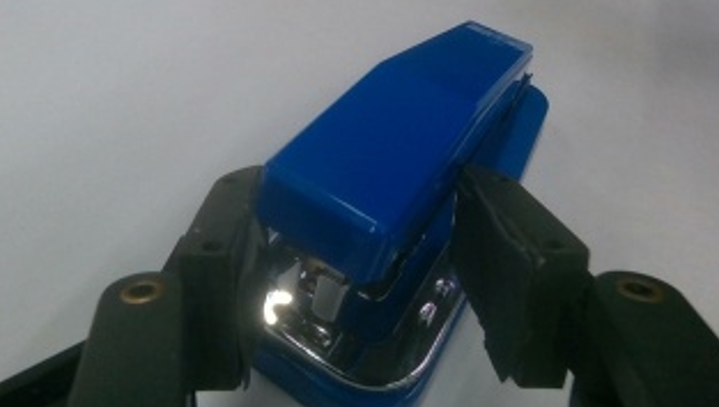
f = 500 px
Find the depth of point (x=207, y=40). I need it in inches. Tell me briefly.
Point (x=207, y=40) lies at roughly 7.4in from the camera.
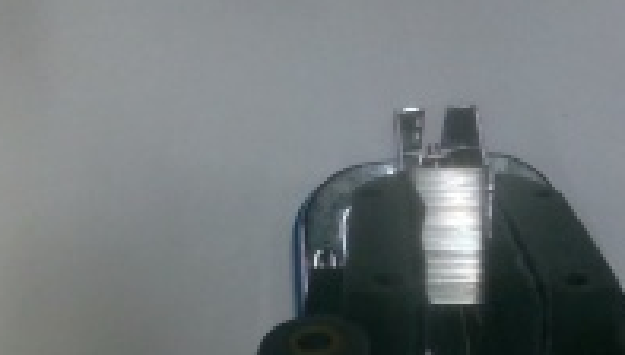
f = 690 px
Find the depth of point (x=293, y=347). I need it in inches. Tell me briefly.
Point (x=293, y=347) lies at roughly 2.8in from the camera.
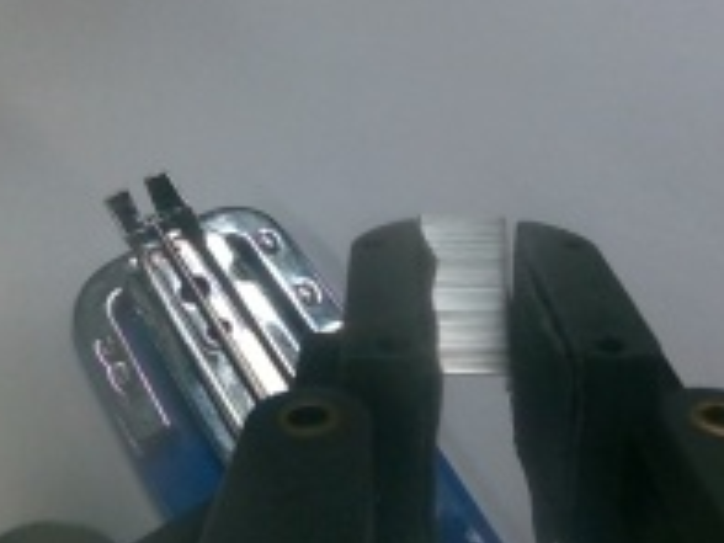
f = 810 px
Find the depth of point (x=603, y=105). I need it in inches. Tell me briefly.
Point (x=603, y=105) lies at roughly 9.1in from the camera.
